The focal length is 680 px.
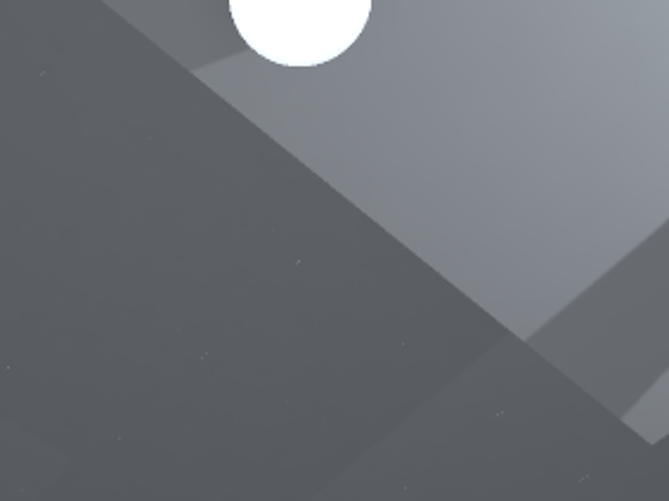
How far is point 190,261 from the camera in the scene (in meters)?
1.35

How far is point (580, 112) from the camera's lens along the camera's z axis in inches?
19.66

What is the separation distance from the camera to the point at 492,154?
510mm

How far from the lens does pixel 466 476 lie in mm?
1700

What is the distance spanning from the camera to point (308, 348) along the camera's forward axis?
1.48 metres

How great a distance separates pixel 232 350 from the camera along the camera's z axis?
146.9cm
